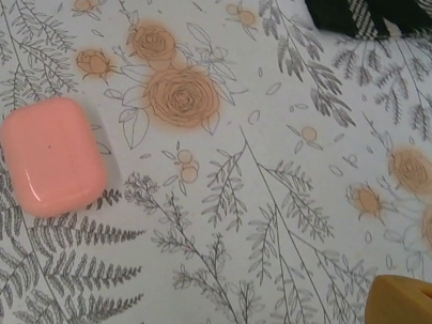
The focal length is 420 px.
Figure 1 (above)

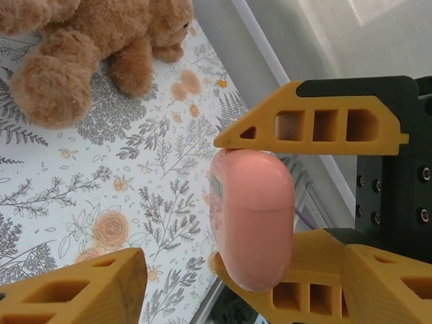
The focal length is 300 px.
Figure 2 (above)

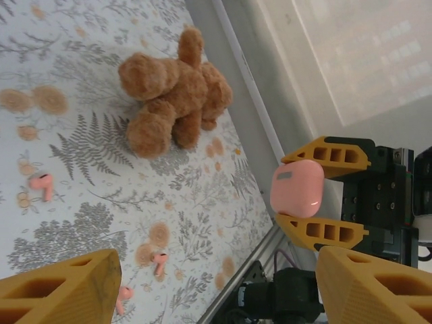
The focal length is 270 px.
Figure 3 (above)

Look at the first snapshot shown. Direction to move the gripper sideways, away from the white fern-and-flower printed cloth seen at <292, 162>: left.
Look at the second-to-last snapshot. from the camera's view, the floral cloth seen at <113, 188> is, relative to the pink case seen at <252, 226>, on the left.
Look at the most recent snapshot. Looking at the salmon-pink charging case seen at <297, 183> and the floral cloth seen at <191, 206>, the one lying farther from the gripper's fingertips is the floral cloth.
